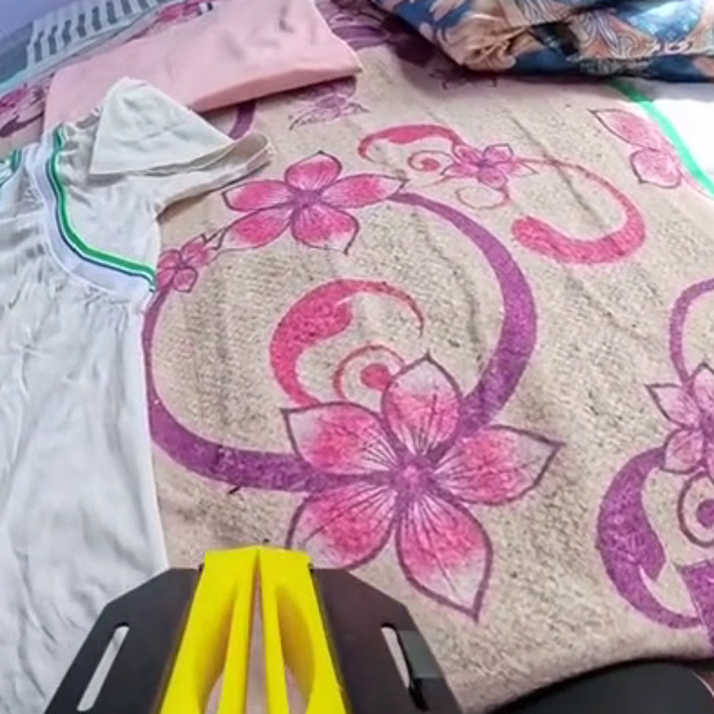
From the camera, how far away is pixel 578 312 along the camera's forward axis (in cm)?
30.6

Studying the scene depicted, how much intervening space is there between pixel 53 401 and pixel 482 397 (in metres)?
0.274

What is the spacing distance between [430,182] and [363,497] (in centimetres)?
25.5

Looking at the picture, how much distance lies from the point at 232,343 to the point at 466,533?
6.90 inches

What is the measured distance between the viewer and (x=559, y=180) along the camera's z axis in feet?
1.281

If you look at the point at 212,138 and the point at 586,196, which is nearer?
the point at 586,196

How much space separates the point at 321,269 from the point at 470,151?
0.176 m

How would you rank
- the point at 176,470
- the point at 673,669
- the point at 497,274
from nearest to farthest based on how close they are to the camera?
the point at 673,669 → the point at 176,470 → the point at 497,274

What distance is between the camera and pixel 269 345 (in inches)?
12.09

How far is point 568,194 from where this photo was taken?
0.380 meters

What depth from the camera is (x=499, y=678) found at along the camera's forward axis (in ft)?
0.632

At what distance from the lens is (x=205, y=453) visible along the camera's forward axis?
0.268 metres

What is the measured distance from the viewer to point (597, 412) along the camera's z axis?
0.860ft

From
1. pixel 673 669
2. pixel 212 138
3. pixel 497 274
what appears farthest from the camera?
pixel 212 138

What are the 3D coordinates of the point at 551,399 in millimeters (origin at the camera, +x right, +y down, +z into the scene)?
(102, 17, 268)

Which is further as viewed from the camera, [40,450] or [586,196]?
[586,196]

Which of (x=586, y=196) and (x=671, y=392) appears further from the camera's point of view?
(x=586, y=196)

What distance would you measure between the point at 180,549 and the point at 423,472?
0.131 m

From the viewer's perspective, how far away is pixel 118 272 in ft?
1.246

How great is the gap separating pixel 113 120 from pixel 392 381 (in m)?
0.387

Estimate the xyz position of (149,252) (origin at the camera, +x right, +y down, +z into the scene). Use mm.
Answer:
(-154, -88, 387)

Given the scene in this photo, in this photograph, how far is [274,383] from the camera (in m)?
0.288

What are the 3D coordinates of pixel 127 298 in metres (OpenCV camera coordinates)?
(-0.163, -0.051, 0.362)
